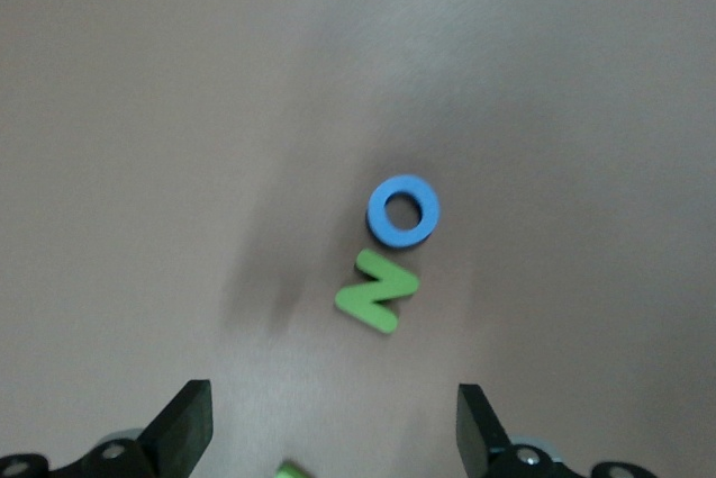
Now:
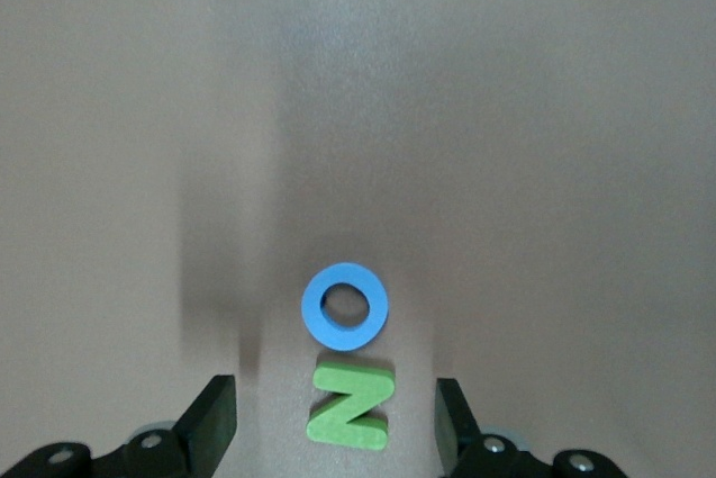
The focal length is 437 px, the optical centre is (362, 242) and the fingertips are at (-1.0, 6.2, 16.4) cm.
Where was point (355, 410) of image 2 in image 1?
[380, 293]
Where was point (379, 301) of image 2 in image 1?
[431, 217]
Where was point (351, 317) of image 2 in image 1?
[402, 223]
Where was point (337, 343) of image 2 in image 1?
[386, 236]
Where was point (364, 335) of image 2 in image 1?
[410, 238]
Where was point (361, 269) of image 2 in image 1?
[425, 186]
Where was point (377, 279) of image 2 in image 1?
[436, 199]
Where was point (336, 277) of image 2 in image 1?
[403, 186]
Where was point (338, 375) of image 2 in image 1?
[377, 261]
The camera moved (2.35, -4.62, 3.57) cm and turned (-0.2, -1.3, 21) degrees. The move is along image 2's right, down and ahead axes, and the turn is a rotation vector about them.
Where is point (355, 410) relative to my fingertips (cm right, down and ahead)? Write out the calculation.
Match in image 1: (380, 293)
Lens distortion: small
Without the rotation = (380, 293) rotated by (0.2, 1.3, -21) degrees = (407, 280)
Parallax in y = 280 - 410 = -130 px
Pixels from centre = 280 - 242 = 38 px
Depth = (focal length × move down - pixels from centre × move ahead) / parallax = (437 × (-4.62) - 38 × 3.57) / (-130) = (-2018.94 - 135.66) / (-130) = -2154.6 / (-130) = 16.6 cm
Right of the camera = (x - centre x) × depth / focal length = (355 - 362) × 16.6 / 437 = -0.3 cm
Down from the camera = (y - centre y) × depth / focal length = (410 - 242) × 16.6 / 437 = 6.4 cm
Offset = (right, down, depth) - fingertips = (-0.3, 6.4, 16.6) - (-1.0, 6.2, 16.4) = (0.7, 0.2, 0.2) cm
Between the fingers? yes
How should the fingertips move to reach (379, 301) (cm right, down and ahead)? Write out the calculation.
Match in image 1: (431, 217)
Lens distortion: small
Without the rotation = (431, 217) rotated by (0.2, 1.3, -21) degrees = (427, 190)
Parallax in y = 190 - 301 = -111 px
Pixels from centre = 190 - 242 = -52 px
Depth = (focal length × move down - pixels from centre × move ahead) / parallax = (437 × (-4.62) - (-52) × 3.57) / (-111) = (-2018.94 - (-185.64)) / (-111) = -1833.3 / (-111) = 16.5 cm
Right of the camera = (x - centre x) × depth / focal length = (379 - 362) × 16.5 / 437 = 0.6 cm
Down from the camera = (y - centre y) × depth / focal length = (301 - 242) × 16.5 / 437 = 2.2 cm
Offset = (right, down, depth) - fingertips = (0.6, 2.2, 16.5) - (-1.0, 6.2, 16.4) = (1.6, -4.0, 0.1) cm
Between the fingers? no
